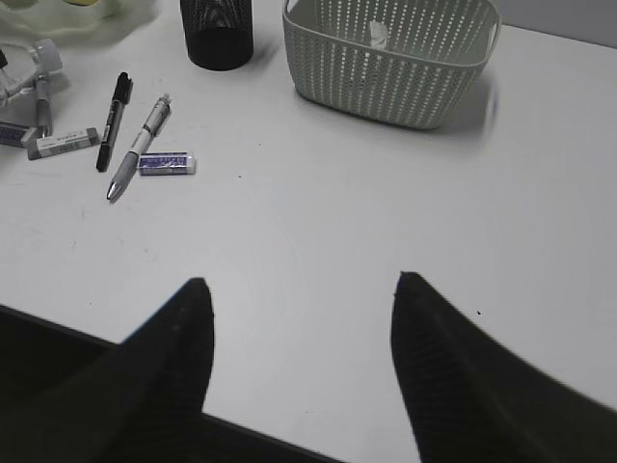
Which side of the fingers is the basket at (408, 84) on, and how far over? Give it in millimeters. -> I'd say 101 mm to the right.
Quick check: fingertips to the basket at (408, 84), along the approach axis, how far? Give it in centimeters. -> 34.9 cm.
